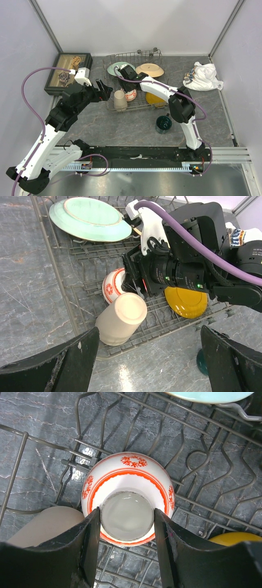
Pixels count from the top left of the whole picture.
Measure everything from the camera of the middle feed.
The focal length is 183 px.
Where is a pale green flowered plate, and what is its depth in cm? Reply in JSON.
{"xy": [89, 219], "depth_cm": 42.2}
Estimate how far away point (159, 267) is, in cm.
29.6
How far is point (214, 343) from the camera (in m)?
0.12
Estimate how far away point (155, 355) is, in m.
0.47
